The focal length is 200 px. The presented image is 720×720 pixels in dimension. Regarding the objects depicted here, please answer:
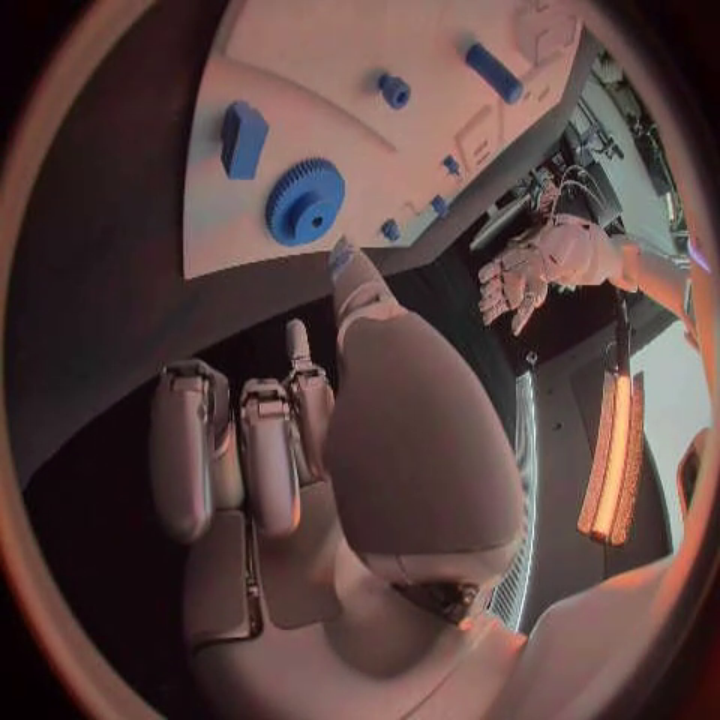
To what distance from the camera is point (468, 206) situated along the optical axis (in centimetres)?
38.6

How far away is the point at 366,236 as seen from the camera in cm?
24.4

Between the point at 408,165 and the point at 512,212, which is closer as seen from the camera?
the point at 408,165

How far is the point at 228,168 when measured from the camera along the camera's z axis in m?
0.058

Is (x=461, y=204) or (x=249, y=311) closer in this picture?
(x=249, y=311)

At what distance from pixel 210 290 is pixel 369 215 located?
0.175m

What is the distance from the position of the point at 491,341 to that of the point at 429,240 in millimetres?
2132

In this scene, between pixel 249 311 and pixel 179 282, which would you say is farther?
pixel 249 311

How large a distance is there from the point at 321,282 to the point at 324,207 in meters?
0.171

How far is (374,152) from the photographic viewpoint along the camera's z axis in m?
0.126

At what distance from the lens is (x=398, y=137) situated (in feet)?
0.387

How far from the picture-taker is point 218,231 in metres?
0.102

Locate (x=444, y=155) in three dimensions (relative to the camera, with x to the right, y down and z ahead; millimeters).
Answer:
(101, -186, 171)

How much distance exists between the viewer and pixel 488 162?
224 mm

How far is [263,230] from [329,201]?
0.052 meters

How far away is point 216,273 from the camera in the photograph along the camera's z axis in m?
0.133

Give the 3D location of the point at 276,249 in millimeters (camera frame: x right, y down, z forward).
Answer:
(-69, -77, 159)

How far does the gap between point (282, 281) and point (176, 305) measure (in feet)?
0.385

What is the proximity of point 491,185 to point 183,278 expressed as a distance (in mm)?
559

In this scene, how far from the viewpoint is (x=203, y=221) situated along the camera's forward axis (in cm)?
8.8

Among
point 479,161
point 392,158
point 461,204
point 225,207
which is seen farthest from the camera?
point 461,204

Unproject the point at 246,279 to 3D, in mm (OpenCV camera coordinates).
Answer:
(-102, -60, 167)

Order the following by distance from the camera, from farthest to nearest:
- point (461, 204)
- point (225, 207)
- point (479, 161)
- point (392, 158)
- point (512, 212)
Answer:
point (512, 212) → point (461, 204) → point (479, 161) → point (392, 158) → point (225, 207)
